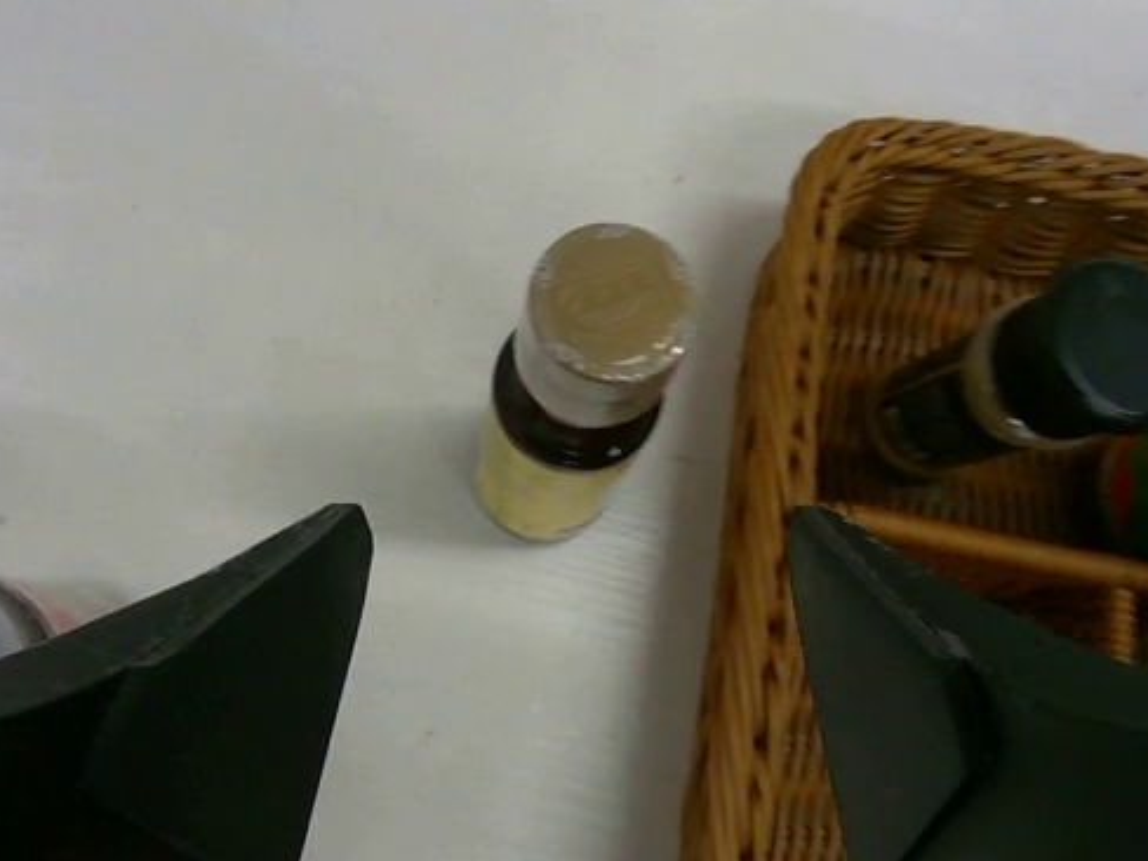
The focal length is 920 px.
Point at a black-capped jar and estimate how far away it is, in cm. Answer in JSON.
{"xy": [1099, 354], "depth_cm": 20.4}
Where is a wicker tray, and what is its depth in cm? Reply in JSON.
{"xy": [920, 224], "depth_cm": 30.5}
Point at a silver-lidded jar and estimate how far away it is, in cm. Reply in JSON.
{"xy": [598, 346], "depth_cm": 14.6}
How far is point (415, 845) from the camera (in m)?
0.262
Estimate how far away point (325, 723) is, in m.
0.131
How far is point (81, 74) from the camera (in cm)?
30.4
